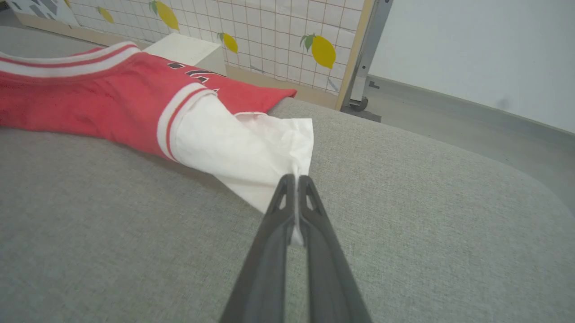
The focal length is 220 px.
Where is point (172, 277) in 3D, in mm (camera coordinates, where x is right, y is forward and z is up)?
(-76, 143, -77)

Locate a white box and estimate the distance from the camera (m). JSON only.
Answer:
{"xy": [189, 50], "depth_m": 0.755}

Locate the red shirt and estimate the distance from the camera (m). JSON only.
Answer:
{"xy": [90, 102], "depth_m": 0.207}

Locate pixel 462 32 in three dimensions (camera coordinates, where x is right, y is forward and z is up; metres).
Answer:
(0.538, 0.667, 0.398)

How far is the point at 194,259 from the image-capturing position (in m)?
0.151

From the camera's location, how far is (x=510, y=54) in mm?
662

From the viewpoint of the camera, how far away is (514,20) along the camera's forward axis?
0.601 meters

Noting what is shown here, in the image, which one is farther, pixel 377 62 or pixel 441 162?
pixel 377 62

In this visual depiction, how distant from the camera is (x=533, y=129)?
0.792 meters

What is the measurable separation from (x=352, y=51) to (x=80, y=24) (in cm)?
121.7

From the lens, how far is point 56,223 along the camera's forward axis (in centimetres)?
15.7

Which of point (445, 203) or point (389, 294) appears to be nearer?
point (389, 294)

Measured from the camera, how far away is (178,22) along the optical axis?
2.571ft

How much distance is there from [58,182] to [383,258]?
0.883 feet

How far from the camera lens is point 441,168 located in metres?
0.230

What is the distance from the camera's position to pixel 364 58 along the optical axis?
77.7 cm

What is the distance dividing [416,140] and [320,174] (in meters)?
0.137

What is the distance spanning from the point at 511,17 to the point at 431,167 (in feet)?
2.430

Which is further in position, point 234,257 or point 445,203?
point 445,203
